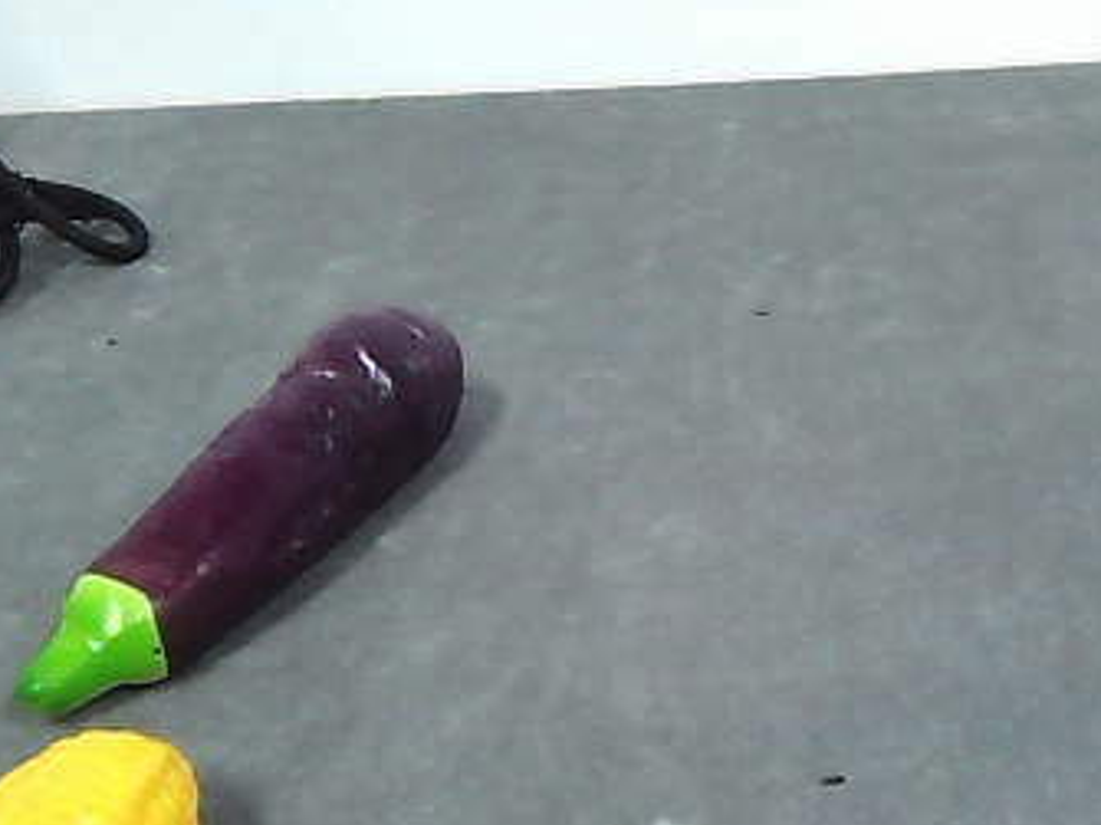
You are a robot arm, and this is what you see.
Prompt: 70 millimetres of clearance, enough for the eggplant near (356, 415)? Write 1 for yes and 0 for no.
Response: 1

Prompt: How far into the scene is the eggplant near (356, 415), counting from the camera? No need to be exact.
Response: 388 millimetres, roughly.

